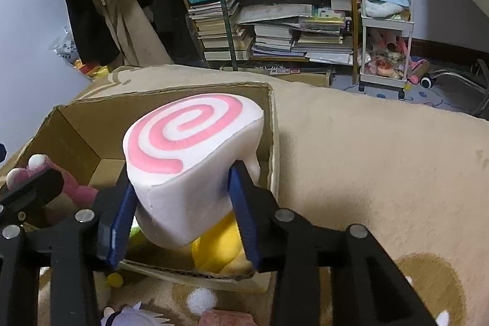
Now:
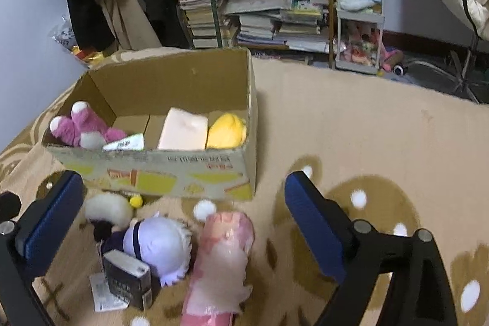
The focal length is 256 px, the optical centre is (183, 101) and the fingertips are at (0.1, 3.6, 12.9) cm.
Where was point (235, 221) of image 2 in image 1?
out of view
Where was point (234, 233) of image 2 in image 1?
out of view
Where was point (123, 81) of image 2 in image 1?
[104, 120]
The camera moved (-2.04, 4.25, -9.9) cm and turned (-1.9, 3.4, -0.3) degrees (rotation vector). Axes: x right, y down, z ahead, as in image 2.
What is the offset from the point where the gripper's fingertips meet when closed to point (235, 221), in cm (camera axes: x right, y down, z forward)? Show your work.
Same point in image 1: out of view, so can't triangulate
Depth ≈ 23.8 cm
Right of the camera ≈ 5.3 cm
Down from the camera ≈ 12.2 cm
Offset = (right, down, depth) − fingertips = (5.3, 12.2, 23.8) − (0.1, 3.6, 12.9) = (5.2, 8.6, 10.9) cm
Between the fingers? no
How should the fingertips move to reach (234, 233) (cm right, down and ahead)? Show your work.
Same point in image 1: out of view, so can't triangulate
Depth ≈ 22.9 cm
Right of the camera ≈ 5.1 cm
Down from the camera ≈ 13.2 cm
Offset = (right, down, depth) − fingertips = (5.1, 13.2, 22.9) − (0.1, 3.6, 12.9) = (5.0, 9.6, 10.0) cm
Between the fingers? no
